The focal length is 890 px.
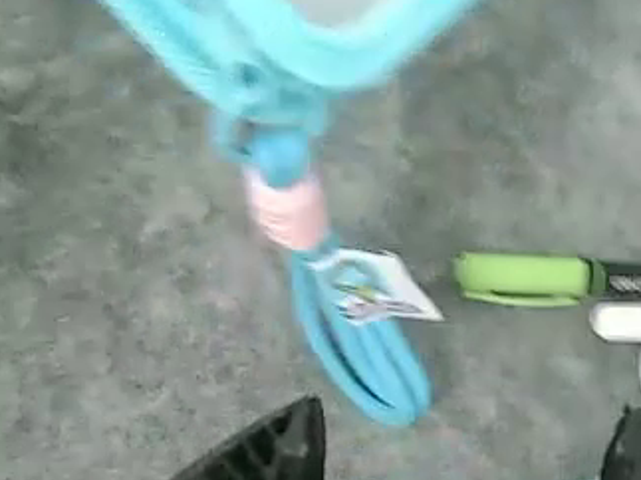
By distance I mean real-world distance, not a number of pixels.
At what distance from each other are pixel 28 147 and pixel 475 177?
13.7 centimetres

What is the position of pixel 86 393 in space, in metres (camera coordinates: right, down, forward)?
(-0.071, 0.047, 0.281)

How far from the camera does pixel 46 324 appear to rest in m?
0.28

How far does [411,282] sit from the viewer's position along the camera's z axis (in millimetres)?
283

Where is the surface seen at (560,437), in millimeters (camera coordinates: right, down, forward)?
(78, 65, 284)

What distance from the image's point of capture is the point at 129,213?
0.28 m

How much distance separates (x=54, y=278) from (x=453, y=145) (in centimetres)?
13.0

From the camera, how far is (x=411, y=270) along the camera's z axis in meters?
0.28

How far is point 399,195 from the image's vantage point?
0.936 feet

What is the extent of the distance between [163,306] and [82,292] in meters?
0.03

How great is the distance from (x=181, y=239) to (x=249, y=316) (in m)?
0.03

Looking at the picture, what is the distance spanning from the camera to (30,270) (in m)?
0.28

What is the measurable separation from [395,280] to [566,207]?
0.202 feet

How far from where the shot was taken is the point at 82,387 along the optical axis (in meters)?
0.28

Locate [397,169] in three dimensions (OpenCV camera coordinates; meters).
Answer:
(0.025, -0.022, 0.285)

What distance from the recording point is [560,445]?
28.4cm

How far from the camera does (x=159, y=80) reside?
0.934ft

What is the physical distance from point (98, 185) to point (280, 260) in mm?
60
